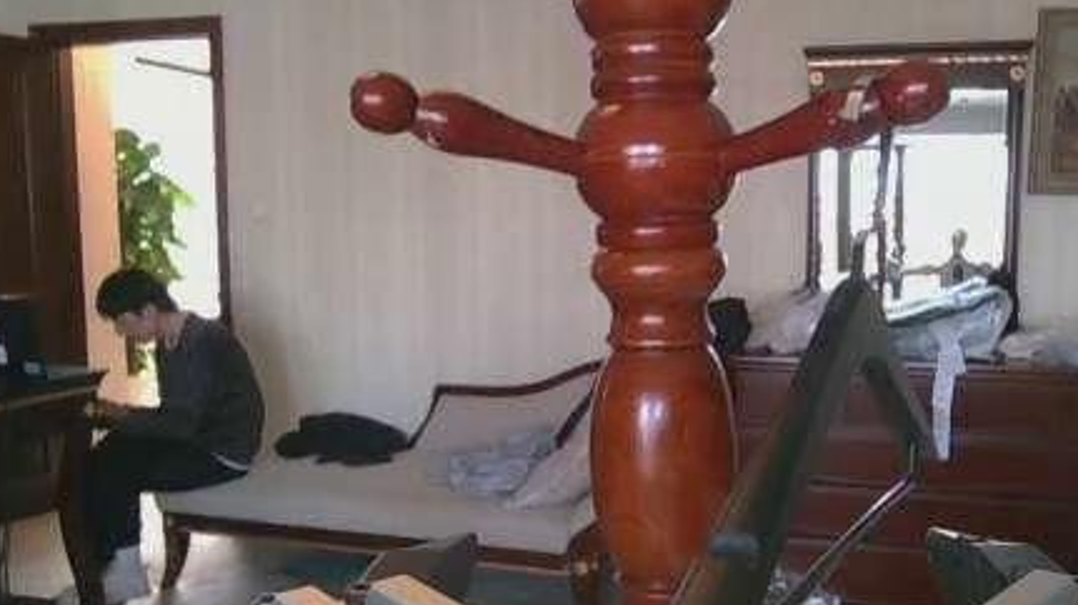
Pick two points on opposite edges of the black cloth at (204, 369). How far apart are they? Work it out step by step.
True size ~ 41.3 cm
Opposite edges: (186, 442), (217, 323)
Size in pixels = sqrt((217 - 186)**2 + (442 - 323)**2) = 123 px
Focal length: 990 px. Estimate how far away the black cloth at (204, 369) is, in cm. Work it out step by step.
Distance = focal length * true size / size in pixels = 990 * 41.3 / 123 = 332.4 cm
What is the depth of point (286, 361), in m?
4.139
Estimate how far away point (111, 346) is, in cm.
448.4
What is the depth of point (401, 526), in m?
3.212
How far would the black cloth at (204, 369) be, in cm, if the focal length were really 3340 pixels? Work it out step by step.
Distance = focal length * true size / size in pixels = 3340 * 41.3 / 123 = 1121.5 cm
